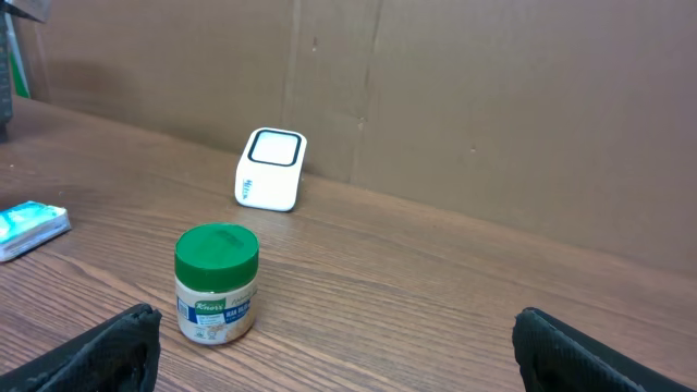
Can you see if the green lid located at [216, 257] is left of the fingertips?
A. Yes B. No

A. Yes

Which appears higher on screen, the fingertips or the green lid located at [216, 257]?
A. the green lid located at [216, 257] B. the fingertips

A. the green lid located at [216, 257]

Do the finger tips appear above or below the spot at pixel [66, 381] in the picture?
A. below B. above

B. above

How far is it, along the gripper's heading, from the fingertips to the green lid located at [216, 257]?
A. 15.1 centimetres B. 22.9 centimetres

A. 15.1 centimetres

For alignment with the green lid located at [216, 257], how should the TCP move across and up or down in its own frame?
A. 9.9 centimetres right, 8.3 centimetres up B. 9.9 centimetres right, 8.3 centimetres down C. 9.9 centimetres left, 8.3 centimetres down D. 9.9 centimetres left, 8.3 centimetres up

C. 9.9 centimetres left, 8.3 centimetres down

